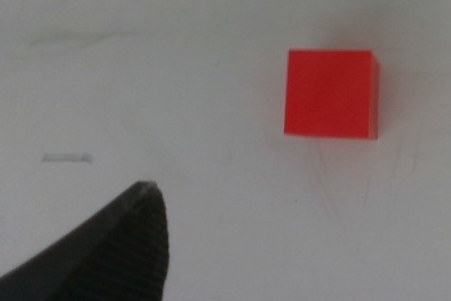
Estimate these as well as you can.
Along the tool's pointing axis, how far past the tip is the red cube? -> 8.0 in
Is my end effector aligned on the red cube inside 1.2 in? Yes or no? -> No
